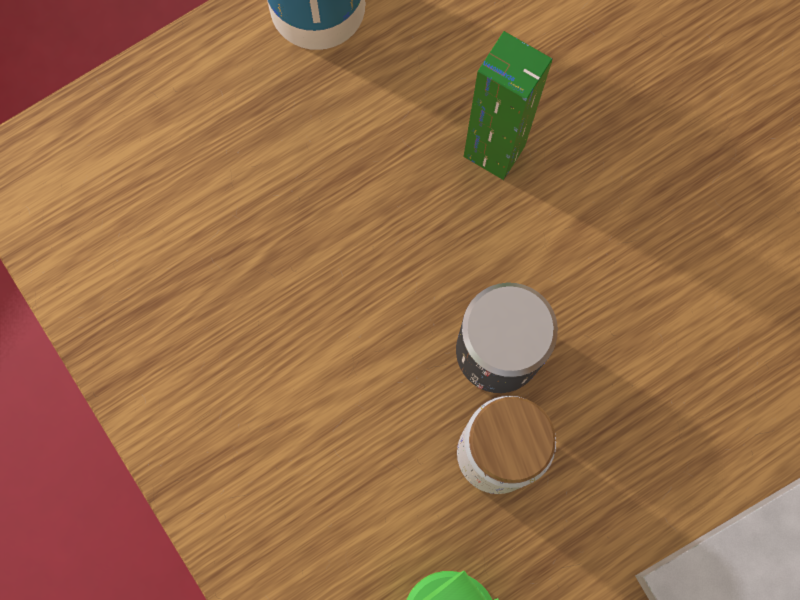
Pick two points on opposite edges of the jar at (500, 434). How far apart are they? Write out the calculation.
Actual size ≈ 6.4 cm
Opposite edges: (485, 404), (525, 484)
Size in the image = √((525 - 485)² + (484 - 404)²) = 89 px
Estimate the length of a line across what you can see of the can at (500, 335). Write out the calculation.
Actual size ≈ 7.2 cm
Opposite edges: (463, 317), (547, 359)
Size in the image = √((547 - 463)² + (359 - 317)²) = 94 px
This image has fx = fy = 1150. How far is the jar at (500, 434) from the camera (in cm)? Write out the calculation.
Depth = focal length × actual size / size in the image = 1150 × 6.4 / 89 = 82.7 cm
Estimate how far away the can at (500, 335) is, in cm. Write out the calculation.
Depth = focal length × actual size / size in the image = 1150 × 7.2 / 94 = 88.1 cm
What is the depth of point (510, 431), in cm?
83.3
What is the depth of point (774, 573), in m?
0.921
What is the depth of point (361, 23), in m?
1.053
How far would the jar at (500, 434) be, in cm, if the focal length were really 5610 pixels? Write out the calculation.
Depth = focal length × actual size / size in the image = 5610 × 6.4 / 89 = 403.4 cm
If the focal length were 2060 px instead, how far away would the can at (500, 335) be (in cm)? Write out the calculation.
Depth = focal length × actual size / size in the image = 2060 × 7.2 / 94 = 157.8 cm
